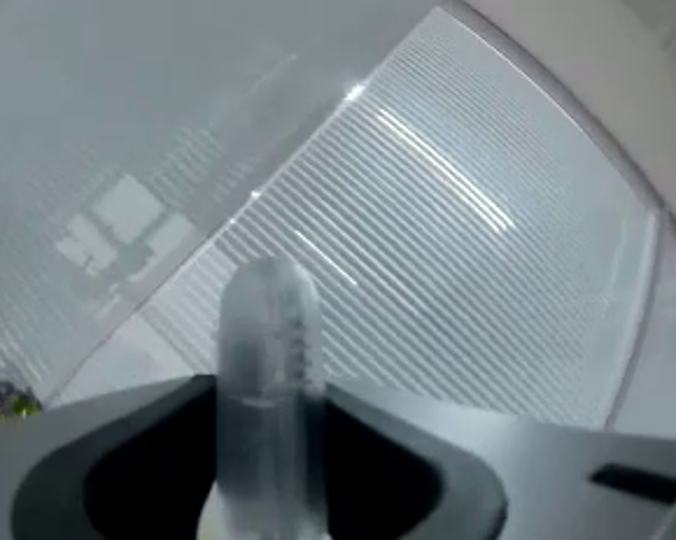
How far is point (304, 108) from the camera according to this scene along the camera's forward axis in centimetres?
72.8

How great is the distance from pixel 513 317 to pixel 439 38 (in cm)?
77.0

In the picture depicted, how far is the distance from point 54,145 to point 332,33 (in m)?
0.732

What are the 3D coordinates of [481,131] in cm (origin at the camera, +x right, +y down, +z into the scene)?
(38.3, -34.3, 86.7)

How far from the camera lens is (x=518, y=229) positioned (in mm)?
849

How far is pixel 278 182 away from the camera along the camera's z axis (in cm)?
68.5

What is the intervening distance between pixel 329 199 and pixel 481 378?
0.498 m

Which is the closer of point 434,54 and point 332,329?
point 332,329

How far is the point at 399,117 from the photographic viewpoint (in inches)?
31.43

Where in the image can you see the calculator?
[269, 406]

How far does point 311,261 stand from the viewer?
2.247 ft

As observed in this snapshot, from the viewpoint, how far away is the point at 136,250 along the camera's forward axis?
1.899 ft

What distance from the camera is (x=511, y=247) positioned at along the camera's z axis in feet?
2.732

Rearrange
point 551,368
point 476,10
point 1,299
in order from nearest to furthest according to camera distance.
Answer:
point 1,299
point 551,368
point 476,10

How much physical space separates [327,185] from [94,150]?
0.497m

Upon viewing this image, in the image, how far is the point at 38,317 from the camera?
502 mm

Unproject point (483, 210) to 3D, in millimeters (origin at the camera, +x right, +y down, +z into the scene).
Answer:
(347, -131, 826)

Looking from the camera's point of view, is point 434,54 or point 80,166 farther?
point 434,54
